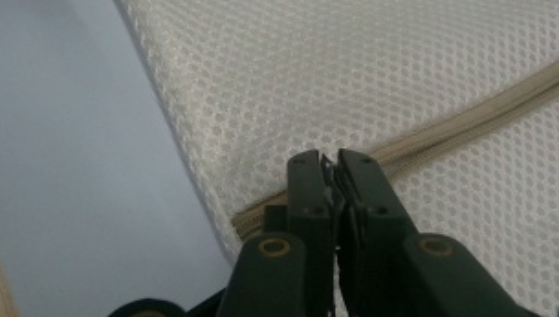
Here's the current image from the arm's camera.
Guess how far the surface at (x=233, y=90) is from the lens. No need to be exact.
13cm from the camera.
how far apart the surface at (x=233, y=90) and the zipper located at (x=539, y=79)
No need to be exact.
I get 11cm.
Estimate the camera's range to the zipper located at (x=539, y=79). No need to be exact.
Somewhere near 14cm.
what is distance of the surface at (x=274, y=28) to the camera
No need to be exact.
14cm from the camera.
